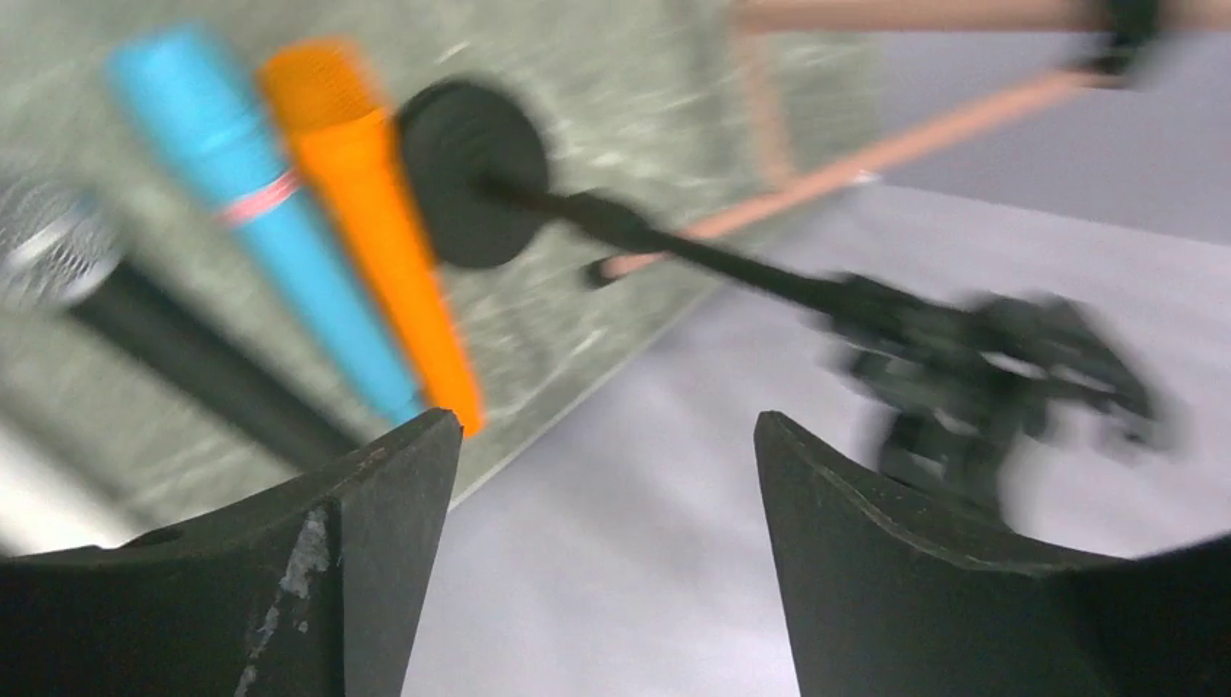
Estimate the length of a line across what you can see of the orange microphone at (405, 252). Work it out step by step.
Physical size ≈ 22.7 cm
Opposite edges: (293, 45), (480, 391)
Apparent size = sqrt((480 - 293)^2 + (391 - 45)^2) = 393 px
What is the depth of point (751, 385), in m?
0.517
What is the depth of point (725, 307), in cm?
59.3
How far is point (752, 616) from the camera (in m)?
0.377
